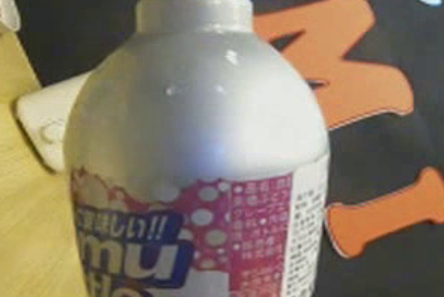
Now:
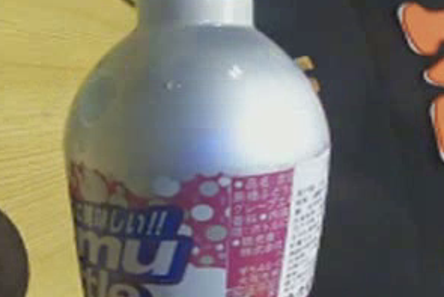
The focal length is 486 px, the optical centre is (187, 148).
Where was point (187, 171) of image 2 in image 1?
moved
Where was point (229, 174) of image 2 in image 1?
moved
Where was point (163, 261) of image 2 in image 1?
moved
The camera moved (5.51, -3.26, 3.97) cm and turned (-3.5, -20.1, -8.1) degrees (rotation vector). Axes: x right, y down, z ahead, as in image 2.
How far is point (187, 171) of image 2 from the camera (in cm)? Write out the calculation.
In image 1: it moved, so can't triangulate
Estimated depth ≈ 9.8 cm
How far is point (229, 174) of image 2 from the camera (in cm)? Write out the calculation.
In image 1: it moved, so can't triangulate
Estimated depth ≈ 9.8 cm
